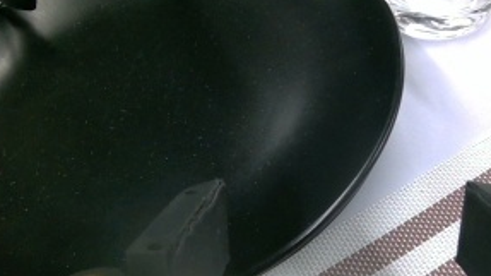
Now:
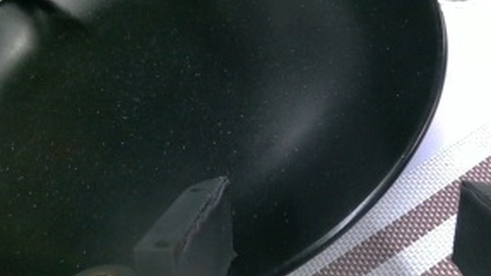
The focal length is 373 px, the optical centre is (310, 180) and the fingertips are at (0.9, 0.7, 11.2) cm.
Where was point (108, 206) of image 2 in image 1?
[96, 212]
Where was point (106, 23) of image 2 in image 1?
[95, 34]
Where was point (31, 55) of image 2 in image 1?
[21, 63]
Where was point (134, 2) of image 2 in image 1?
[121, 14]
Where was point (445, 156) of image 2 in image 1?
[445, 169]
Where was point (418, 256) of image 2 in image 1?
[412, 265]
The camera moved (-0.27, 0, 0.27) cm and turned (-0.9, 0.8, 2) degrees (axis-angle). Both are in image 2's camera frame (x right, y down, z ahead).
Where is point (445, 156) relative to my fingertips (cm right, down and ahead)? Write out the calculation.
Match in image 1: (445, 169)
Lens distortion: small
With the camera's turn undone = (445, 169) rotated by (0.9, -0.8, -2) degrees = (439, 159)
Parallax in x = 439 - 445 = -6 px, too small to triangulate
Depth ≈ 16.0 cm
Right of the camera = (x - centre x) × depth / focal length = (445 - 310) × 16.0 / 373 = 5.8 cm
Down from the camera = (y - centre y) × depth / focal length = (156 - 180) × 16.0 / 373 = -1.0 cm
From the fingertips = (right, down, depth) - fingertips = (5.8, -1.0, 16.0) - (0.9, 0.7, 11.2) = (4.9, -1.7, 4.8) cm
Between the fingers? no
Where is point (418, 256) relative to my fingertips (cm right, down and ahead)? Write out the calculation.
Match in image 1: (412, 265)
Lens distortion: small
With the camera's turn undone = (412, 265) rotated by (0.9, -0.8, -2) degrees = (409, 255)
Parallax in x = 409 - 418 = -9 px, too small to triangulate
Depth ≈ 14.1 cm
Right of the camera = (x - centre x) × depth / focal length = (418 - 310) × 14.1 / 373 = 4.1 cm
Down from the camera = (y - centre y) × depth / focal length = (256 - 180) × 14.1 / 373 = 2.9 cm
From the fingertips = (right, down, depth) - fingertips = (4.1, 2.9, 14.1) - (0.9, 0.7, 11.2) = (3.2, 2.2, 2.9) cm
Between the fingers? no
